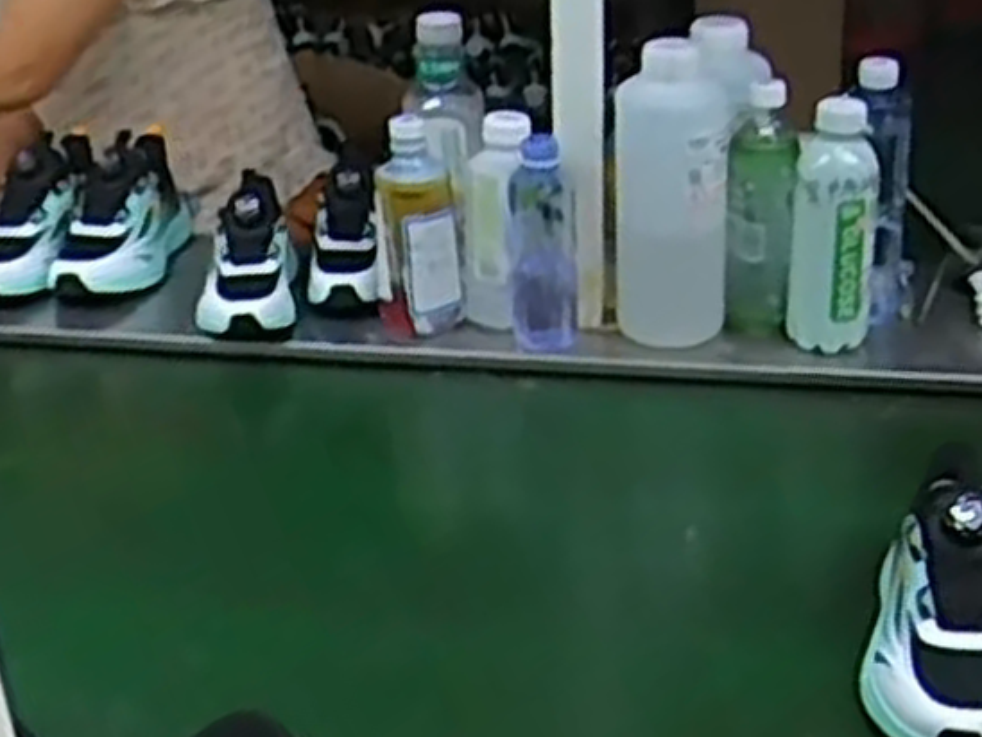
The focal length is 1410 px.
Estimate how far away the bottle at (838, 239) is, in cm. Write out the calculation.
Endpoints: (843, 94), (825, 354)
Actual size ≈ 22.7 cm
Apparent size = √((843 − 825)² + (354 − 94)²) = 261 px
Depth = focal length × actual size / apparent size = 1410 × 22.7 / 261 = 122.6 cm
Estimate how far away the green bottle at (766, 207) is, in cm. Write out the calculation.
Endpoints: (771, 78), (751, 335)
Actual size ≈ 22.9 cm
Apparent size = √((771 − 751)² + (335 − 78)²) = 258 px
Depth = focal length × actual size / apparent size = 1410 × 22.9 / 258 = 125.2 cm
